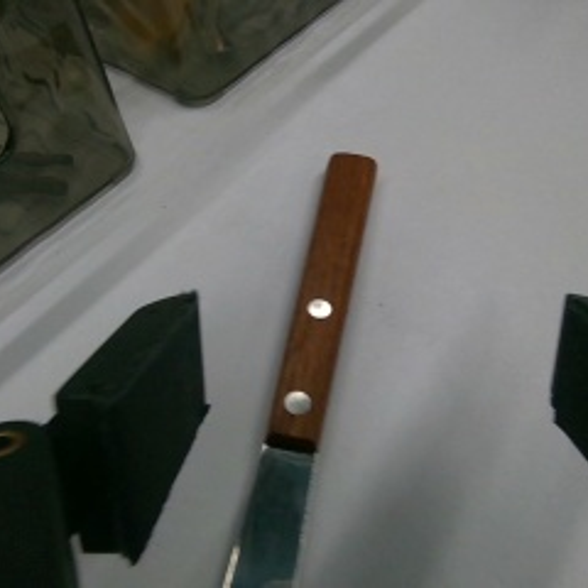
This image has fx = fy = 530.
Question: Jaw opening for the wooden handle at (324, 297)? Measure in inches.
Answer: 0.6 in

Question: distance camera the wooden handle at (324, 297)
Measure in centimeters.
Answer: 14.6 cm

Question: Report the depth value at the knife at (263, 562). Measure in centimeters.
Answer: 11.4 cm

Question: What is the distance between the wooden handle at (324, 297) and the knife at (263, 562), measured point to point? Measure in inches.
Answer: 2.6 in

